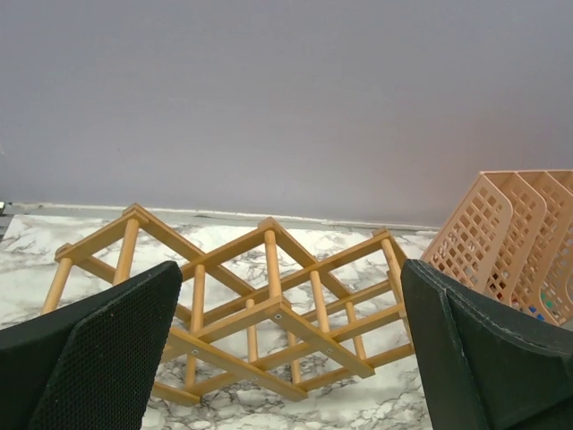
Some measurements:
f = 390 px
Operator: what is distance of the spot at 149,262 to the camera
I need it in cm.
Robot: About 67.4 centimeters
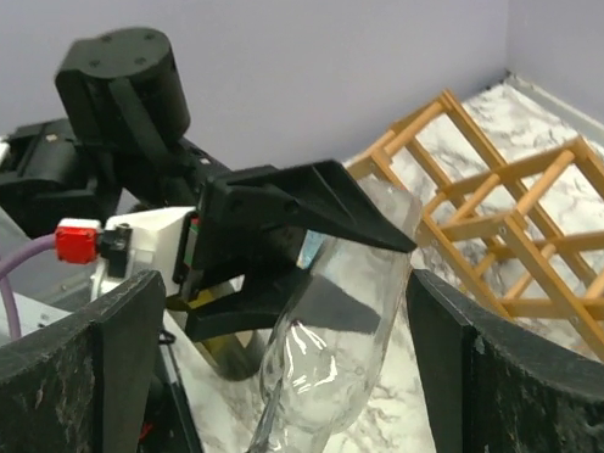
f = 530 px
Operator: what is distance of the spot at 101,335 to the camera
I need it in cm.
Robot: About 10.3 centimeters
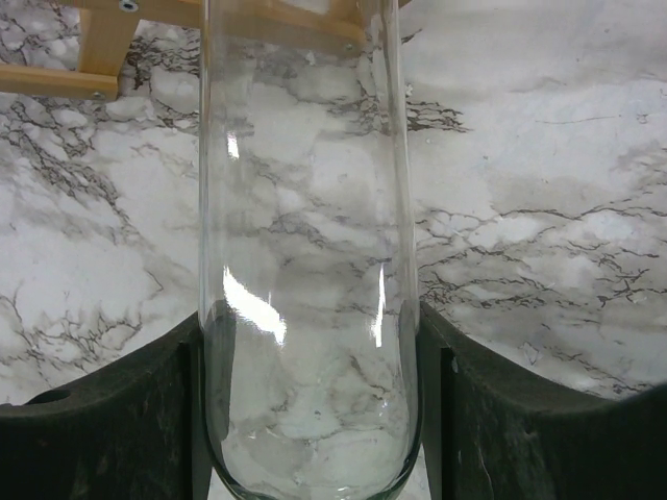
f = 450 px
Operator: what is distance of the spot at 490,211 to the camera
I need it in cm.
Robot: About 22.7 centimeters
